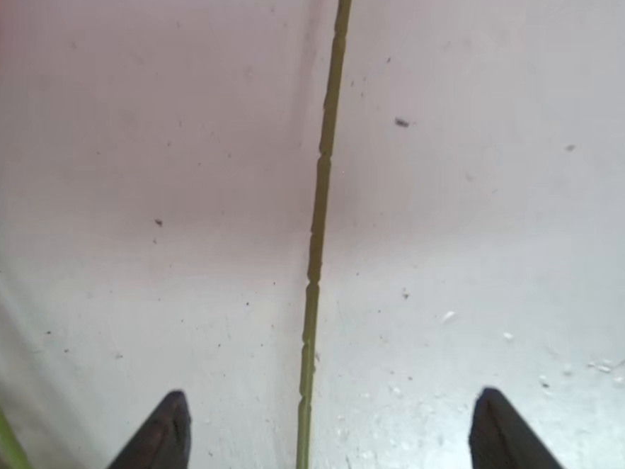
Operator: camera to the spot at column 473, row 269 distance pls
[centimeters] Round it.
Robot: Depth: 16 centimeters.
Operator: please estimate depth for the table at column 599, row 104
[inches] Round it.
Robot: 6 inches from the camera.
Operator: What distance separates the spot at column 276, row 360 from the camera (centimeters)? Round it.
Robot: Roughly 17 centimeters from the viewpoint.
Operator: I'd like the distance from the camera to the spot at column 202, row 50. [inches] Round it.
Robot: 6 inches from the camera.
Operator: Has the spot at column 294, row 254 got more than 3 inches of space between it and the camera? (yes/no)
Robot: Yes
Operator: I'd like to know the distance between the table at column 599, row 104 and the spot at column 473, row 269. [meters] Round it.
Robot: Roughly 0.07 meters.
